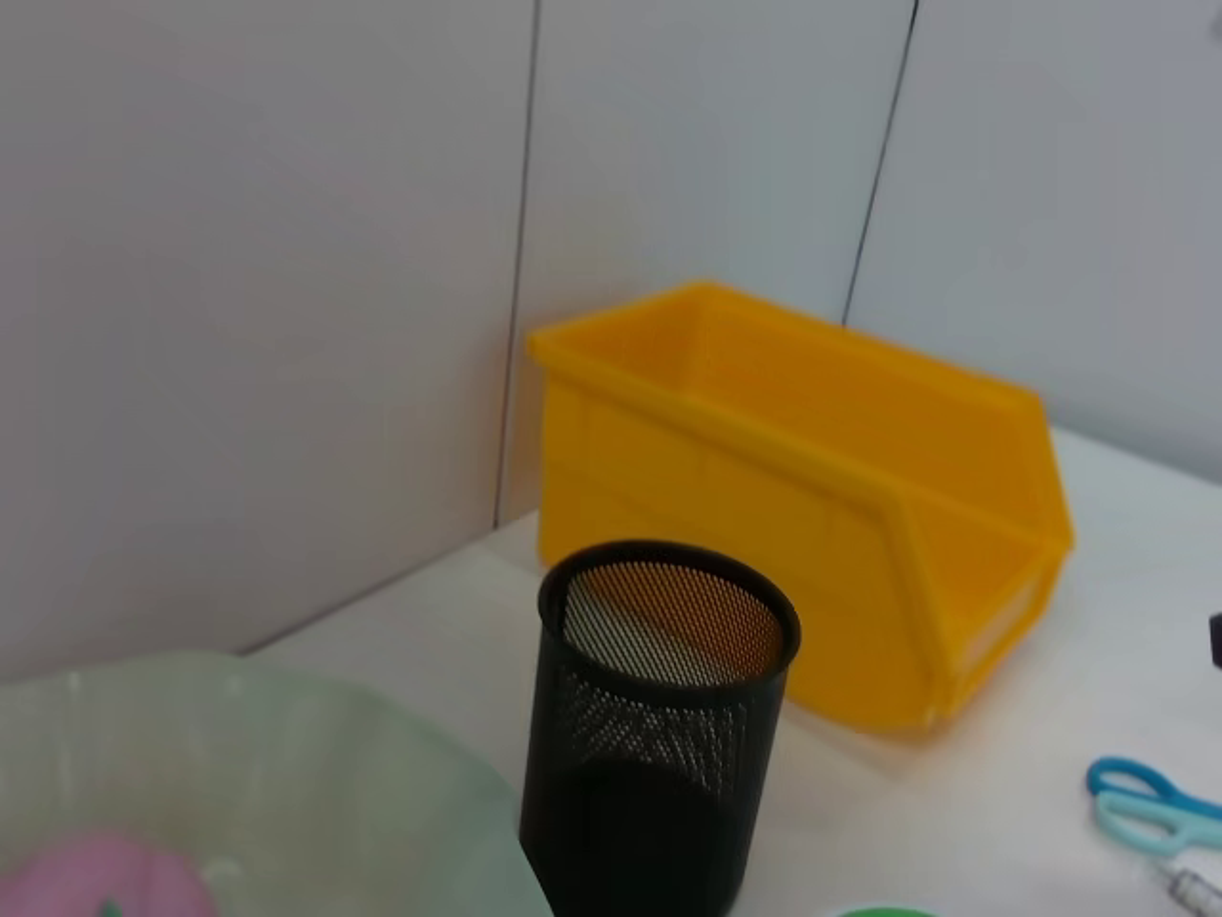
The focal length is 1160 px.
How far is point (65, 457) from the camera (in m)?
0.374
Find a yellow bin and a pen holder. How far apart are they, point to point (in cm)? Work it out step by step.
Yellow bin: pixel (909, 572), depth: about 42.4 cm
Pen holder: pixel (669, 644), depth: about 40.7 cm
Difference in the image plane: about 9.1 cm
Depth difference = 42.4 - 40.7 = 1.7 cm
Distance = sqrt(difference in the image plane^2 + depth difference^2) = sqrt(9.1^2 + 1.7^2) = 9.3 cm
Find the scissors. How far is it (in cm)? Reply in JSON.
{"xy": [1127, 812], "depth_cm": 45.5}
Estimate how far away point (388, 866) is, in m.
0.365
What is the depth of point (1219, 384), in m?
0.764
